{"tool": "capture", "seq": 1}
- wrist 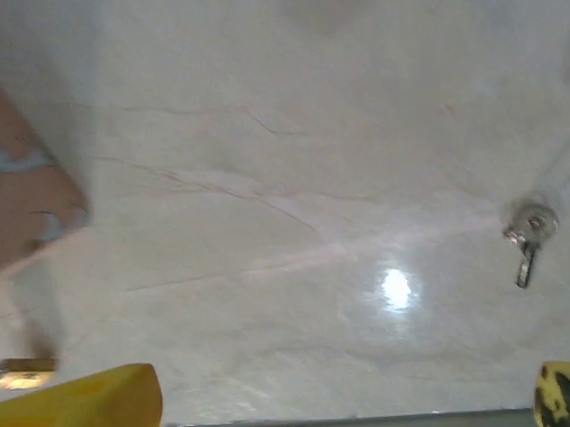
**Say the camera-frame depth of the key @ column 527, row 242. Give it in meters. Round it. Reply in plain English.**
The camera is separated from the key @ column 527, row 242 by 0.17 meters.

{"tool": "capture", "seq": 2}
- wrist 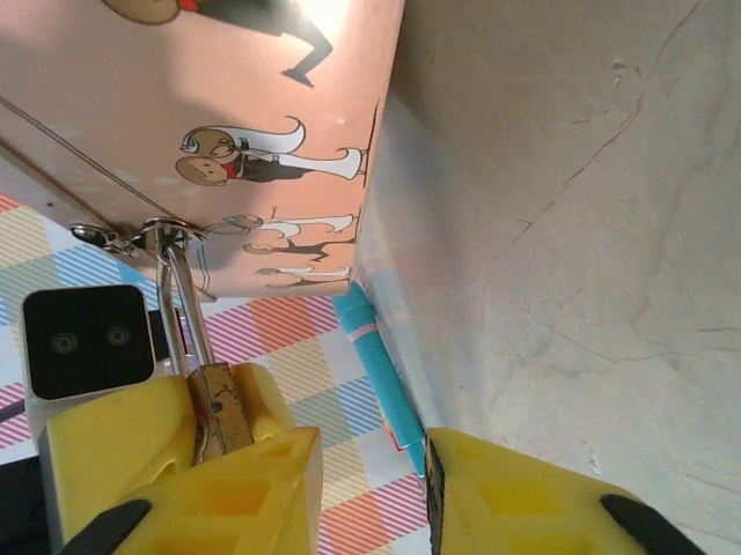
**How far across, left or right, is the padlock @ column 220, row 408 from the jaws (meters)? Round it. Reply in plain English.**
With respect to the gripper tips, the lateral displacement of the padlock @ column 220, row 408 is 0.03 meters to the left.

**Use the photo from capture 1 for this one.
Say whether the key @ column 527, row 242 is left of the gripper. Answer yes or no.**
No

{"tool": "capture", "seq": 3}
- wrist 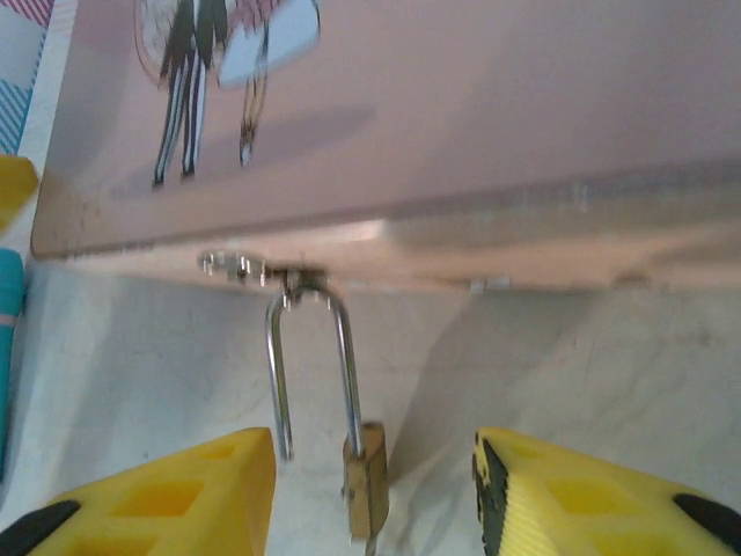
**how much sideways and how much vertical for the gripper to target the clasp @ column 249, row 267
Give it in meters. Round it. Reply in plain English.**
The lateral and vertical move bringing the gripper in line with the clasp @ column 249, row 267 is 0.03 meters to the left and 0.03 meters up.

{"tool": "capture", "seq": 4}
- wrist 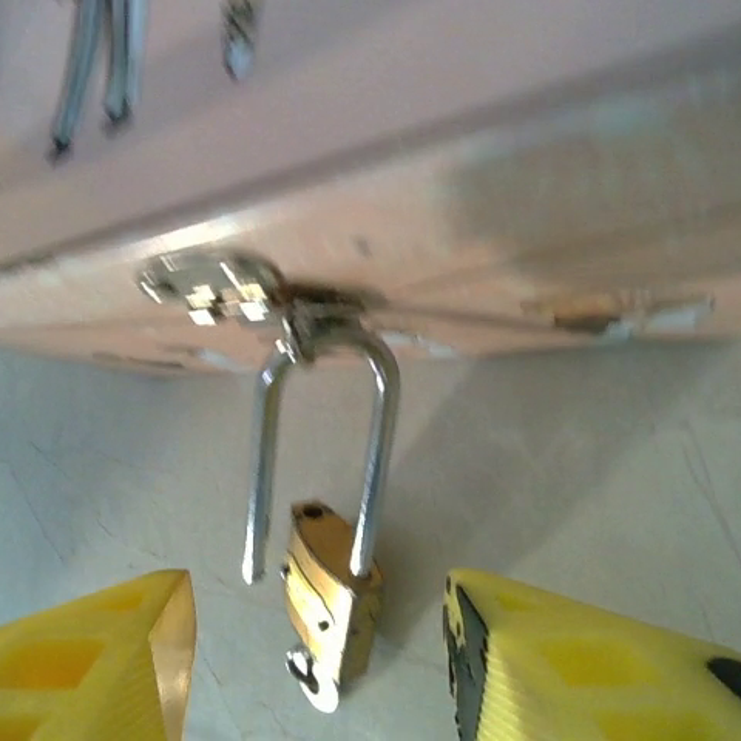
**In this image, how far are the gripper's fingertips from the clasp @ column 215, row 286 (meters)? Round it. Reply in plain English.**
The clasp @ column 215, row 286 sits 0.05 meters from the gripper's fingertips.

